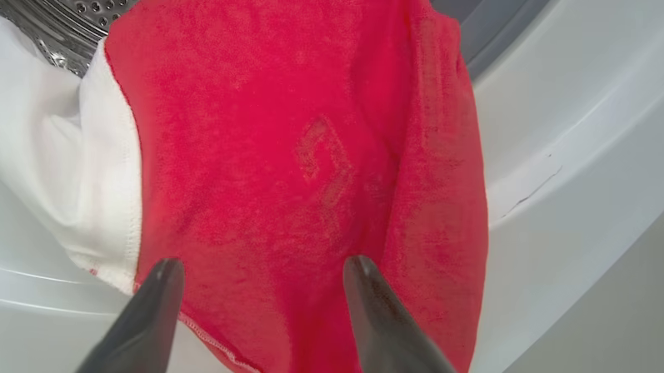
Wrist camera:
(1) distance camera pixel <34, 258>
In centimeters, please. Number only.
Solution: 22.1
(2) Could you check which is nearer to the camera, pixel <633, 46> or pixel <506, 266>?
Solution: pixel <633, 46>
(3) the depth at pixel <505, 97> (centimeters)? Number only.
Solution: 21.7
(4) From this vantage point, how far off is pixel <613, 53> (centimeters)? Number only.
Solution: 20.2
